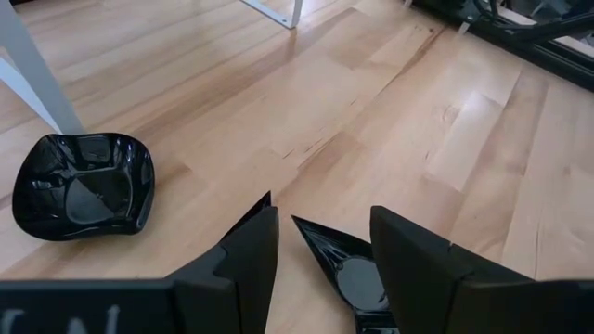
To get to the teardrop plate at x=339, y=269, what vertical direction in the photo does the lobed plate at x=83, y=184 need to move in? Down
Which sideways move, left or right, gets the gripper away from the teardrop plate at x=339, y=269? Left
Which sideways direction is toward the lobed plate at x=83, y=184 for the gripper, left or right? Left
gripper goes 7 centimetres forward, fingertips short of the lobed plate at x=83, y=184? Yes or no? Yes
